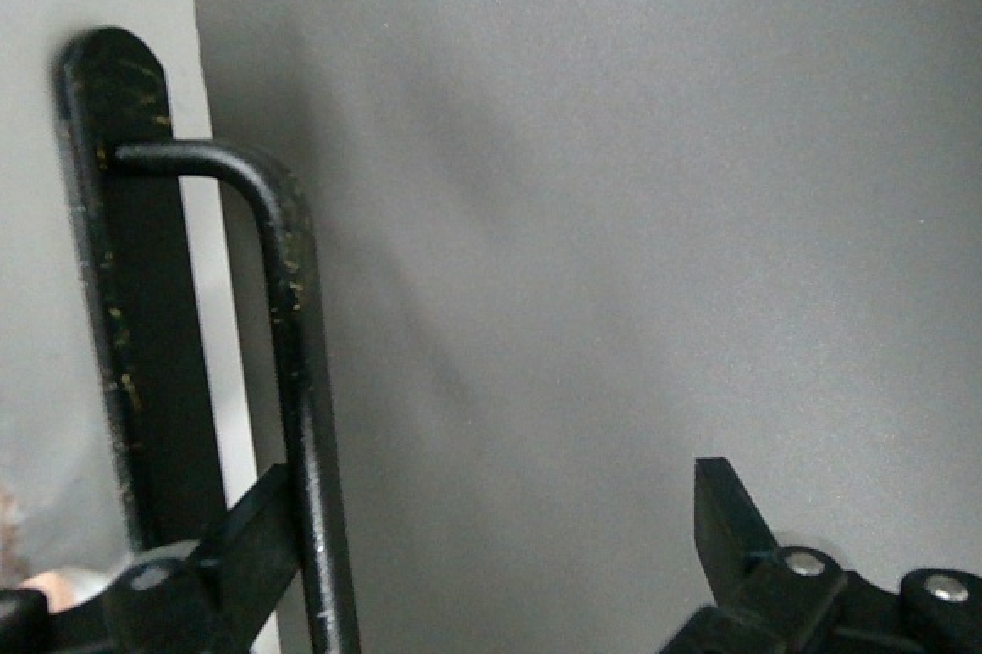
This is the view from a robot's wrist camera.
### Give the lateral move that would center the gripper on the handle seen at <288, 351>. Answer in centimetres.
left: 4.1 cm

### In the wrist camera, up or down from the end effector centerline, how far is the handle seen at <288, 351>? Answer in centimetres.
up: 4.6 cm

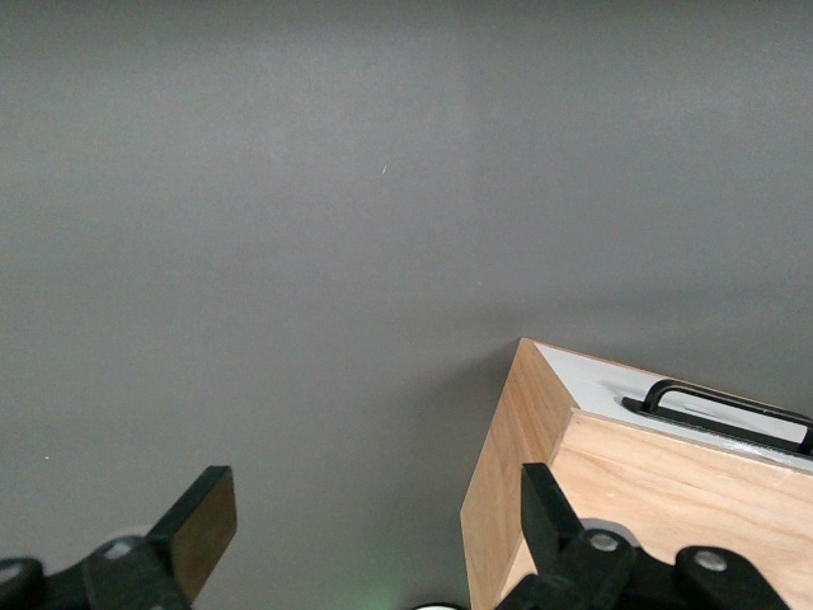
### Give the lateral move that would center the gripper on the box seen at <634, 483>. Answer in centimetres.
right: 19.7 cm

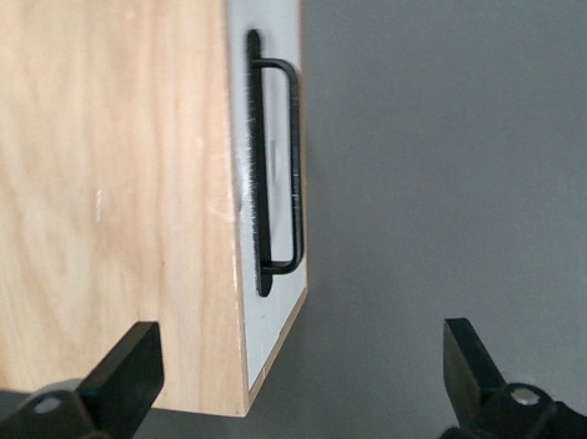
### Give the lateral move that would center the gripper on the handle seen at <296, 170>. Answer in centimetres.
left: 1.9 cm

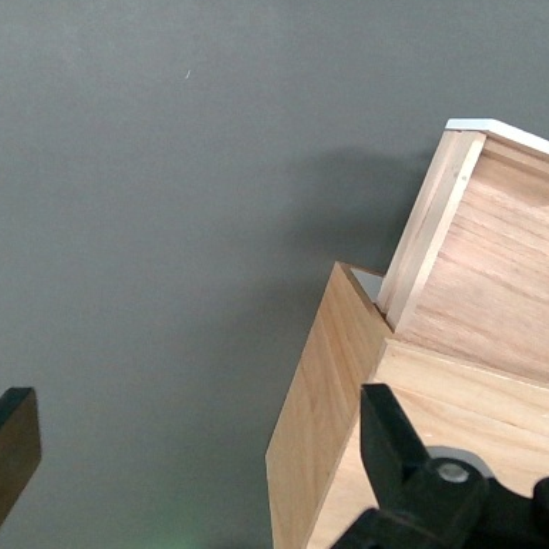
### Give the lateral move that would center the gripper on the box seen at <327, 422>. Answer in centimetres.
right: 8.8 cm

